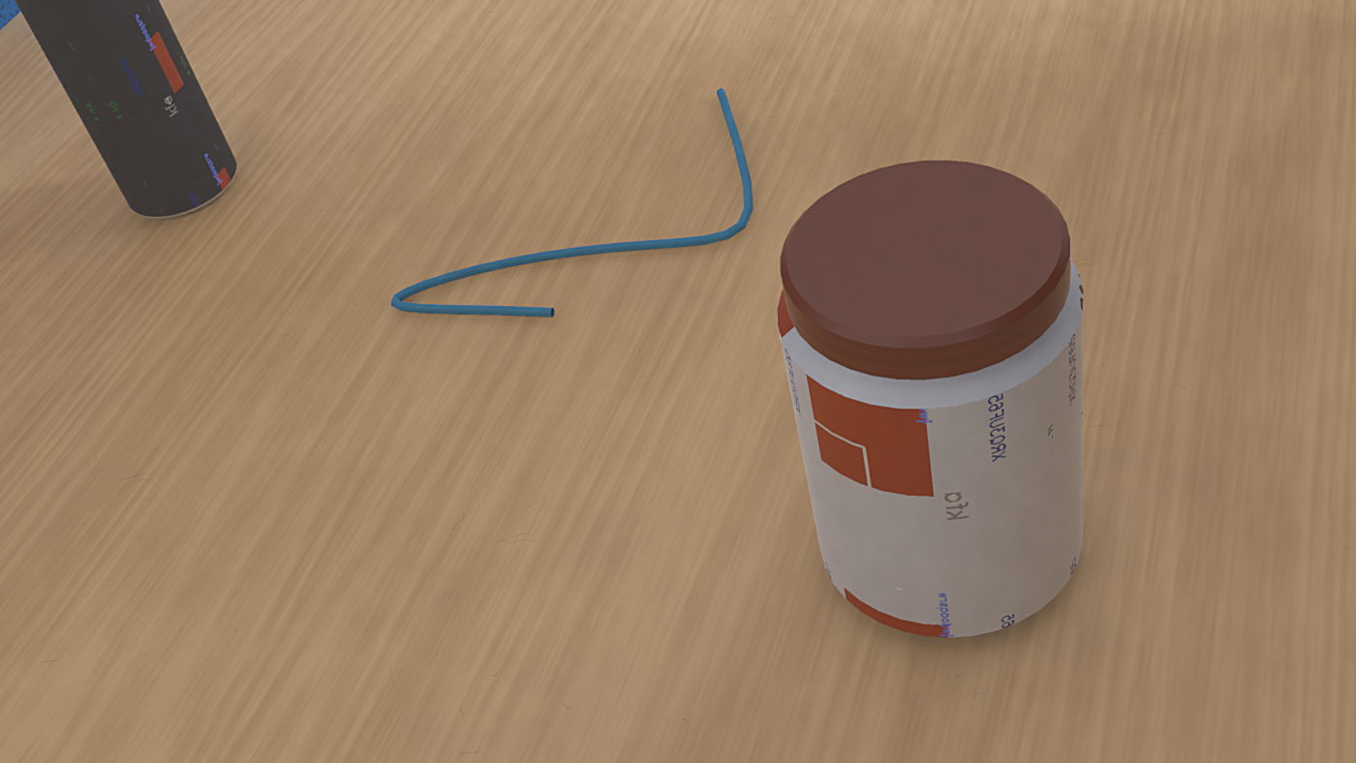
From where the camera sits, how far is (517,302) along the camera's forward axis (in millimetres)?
599

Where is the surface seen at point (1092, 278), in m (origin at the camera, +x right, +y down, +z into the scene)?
(0.152, -0.038, 0.547)

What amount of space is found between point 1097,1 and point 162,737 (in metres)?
0.50

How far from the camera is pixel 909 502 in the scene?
40.1 cm

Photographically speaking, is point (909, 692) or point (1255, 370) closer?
point (909, 692)

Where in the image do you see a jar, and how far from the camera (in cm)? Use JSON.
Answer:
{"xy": [939, 393], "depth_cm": 37.3}

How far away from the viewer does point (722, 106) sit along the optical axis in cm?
66.6

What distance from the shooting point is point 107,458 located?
0.58 metres

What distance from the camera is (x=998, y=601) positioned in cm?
43.0

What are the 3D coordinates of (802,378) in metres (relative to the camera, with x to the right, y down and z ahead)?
(0.033, -0.001, 0.395)

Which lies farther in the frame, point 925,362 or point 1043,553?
point 1043,553

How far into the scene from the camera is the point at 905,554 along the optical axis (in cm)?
41.8

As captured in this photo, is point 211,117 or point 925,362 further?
point 211,117

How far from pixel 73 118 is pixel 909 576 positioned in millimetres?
551

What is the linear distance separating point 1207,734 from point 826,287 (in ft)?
0.54

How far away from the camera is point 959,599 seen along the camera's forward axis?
0.43 meters

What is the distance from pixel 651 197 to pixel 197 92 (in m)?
0.21

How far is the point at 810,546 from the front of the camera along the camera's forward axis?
0.48m
